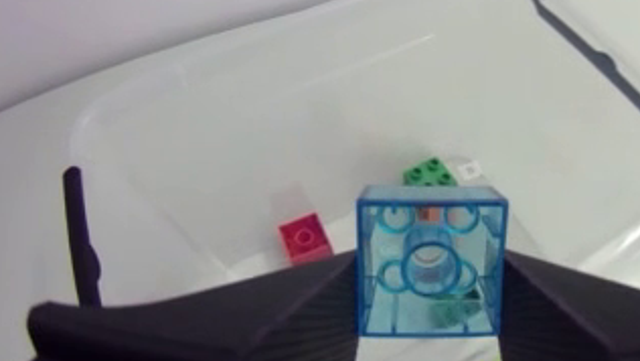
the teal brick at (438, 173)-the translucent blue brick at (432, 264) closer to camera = translucent blue brick
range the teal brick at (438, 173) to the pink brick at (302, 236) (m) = 0.116
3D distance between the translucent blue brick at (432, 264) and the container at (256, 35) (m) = 0.177
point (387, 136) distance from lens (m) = 0.327
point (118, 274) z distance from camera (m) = 0.188
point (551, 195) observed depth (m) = 0.347
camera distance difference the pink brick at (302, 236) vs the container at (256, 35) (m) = 0.110
